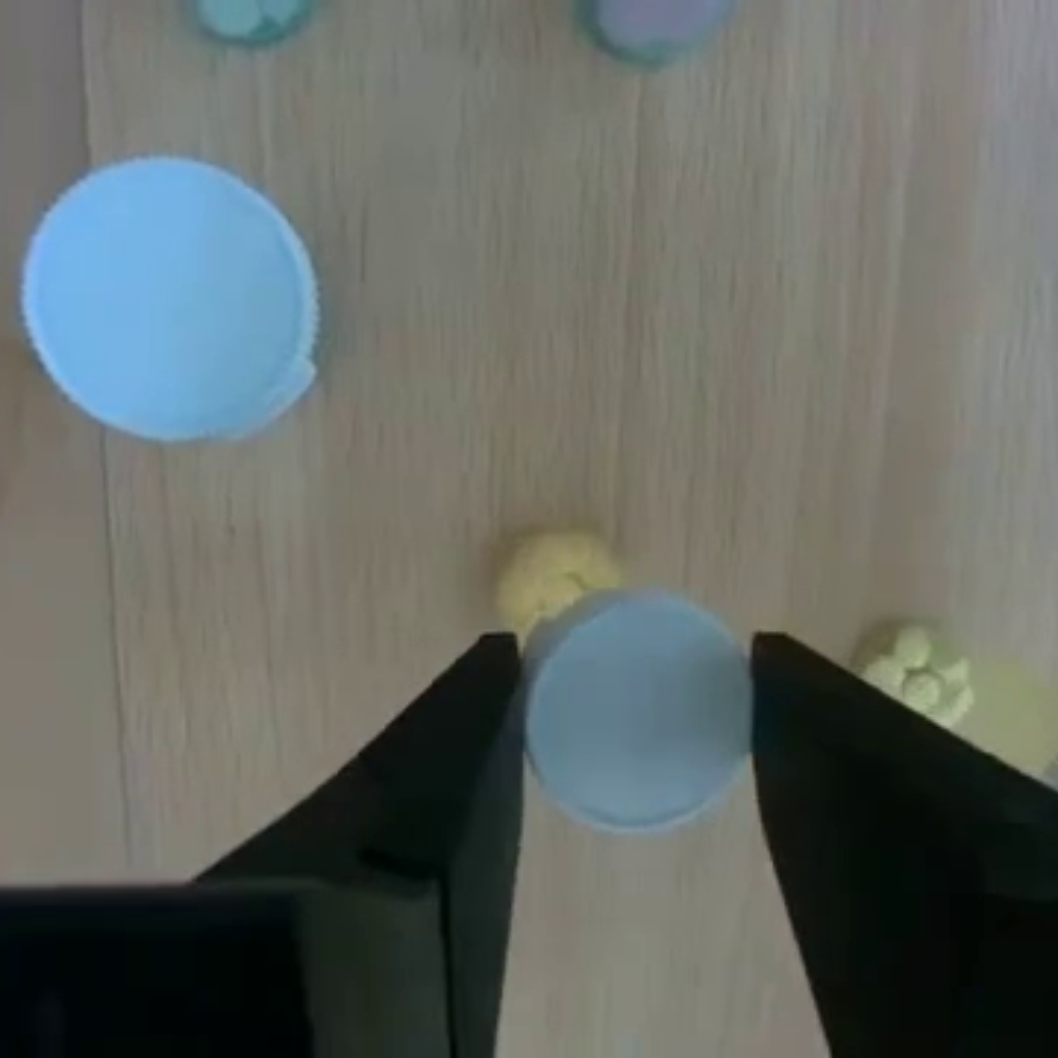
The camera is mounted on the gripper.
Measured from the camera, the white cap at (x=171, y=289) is 8.9cm away.
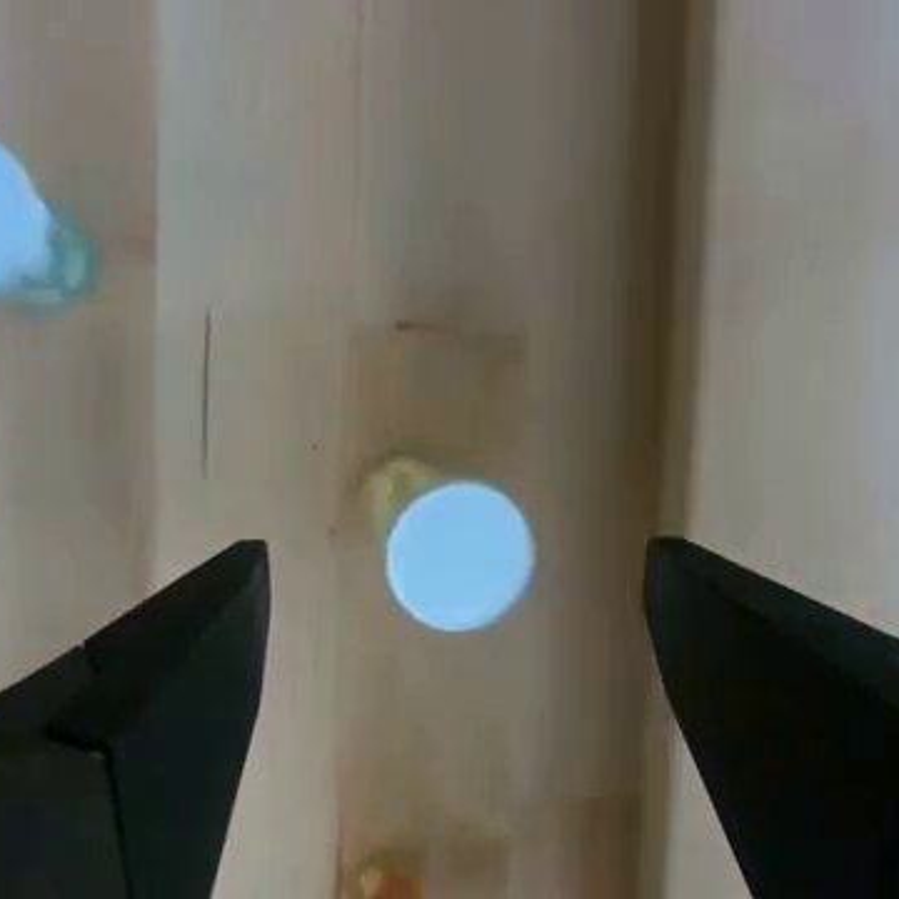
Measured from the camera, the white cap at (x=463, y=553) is 12.9cm away.
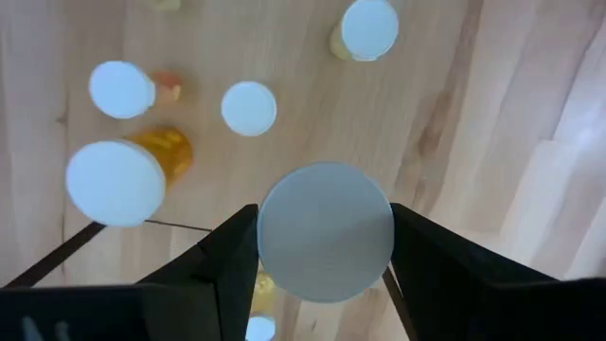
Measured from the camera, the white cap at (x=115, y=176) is 14.9cm away.
